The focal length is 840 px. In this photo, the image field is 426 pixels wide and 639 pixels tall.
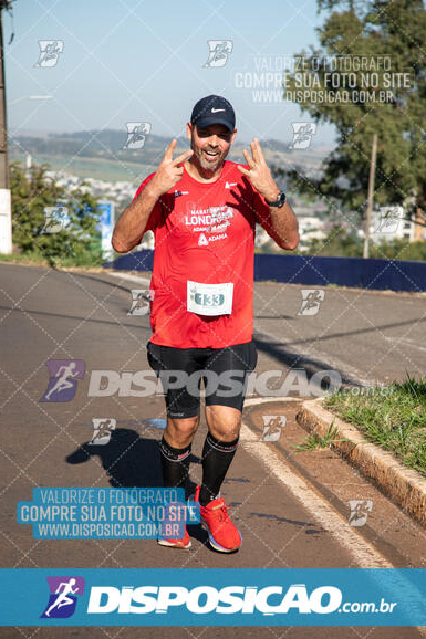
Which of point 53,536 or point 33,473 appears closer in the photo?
point 53,536

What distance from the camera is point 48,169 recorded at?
38.2 meters

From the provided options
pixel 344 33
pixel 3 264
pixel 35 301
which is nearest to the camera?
pixel 35 301

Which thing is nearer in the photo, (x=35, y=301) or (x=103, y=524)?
(x=103, y=524)

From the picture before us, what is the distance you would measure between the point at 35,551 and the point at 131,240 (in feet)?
5.13

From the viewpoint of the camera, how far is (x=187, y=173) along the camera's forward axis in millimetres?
4078

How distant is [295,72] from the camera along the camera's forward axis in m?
47.8

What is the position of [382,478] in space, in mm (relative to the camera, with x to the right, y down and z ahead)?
(1042, 977, 5137)

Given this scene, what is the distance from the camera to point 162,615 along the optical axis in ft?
11.3

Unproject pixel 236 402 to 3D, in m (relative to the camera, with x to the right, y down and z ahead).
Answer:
(0.12, 0.42, 4.17)

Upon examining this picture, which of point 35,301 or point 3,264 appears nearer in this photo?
point 35,301

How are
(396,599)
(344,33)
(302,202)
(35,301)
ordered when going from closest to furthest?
(396,599) → (35,301) → (344,33) → (302,202)

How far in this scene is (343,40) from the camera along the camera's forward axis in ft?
157

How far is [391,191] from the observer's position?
169 ft

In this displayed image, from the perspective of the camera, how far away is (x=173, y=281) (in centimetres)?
407

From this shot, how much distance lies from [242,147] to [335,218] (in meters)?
54.9

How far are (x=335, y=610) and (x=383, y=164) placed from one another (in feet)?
153

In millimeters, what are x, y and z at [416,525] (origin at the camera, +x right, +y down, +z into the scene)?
(1106, 1121, 4531)

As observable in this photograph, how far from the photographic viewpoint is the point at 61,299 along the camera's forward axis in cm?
1586

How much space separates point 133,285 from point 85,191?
16.1 meters

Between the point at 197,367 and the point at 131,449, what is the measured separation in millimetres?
1936

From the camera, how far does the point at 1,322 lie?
12448mm

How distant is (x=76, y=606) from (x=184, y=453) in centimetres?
106
